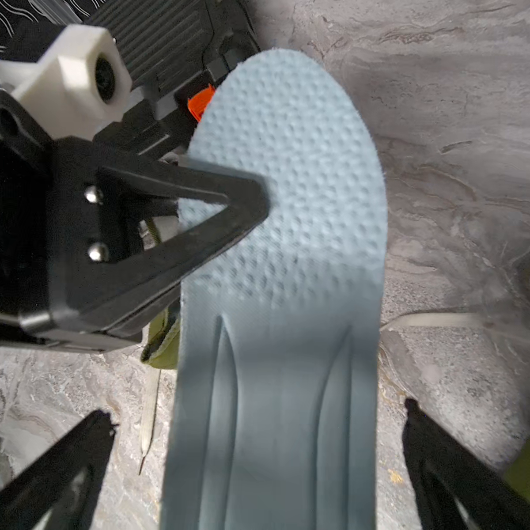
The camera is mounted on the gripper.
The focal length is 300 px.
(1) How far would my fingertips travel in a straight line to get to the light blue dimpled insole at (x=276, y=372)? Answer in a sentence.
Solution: That's about 0.7 inches.
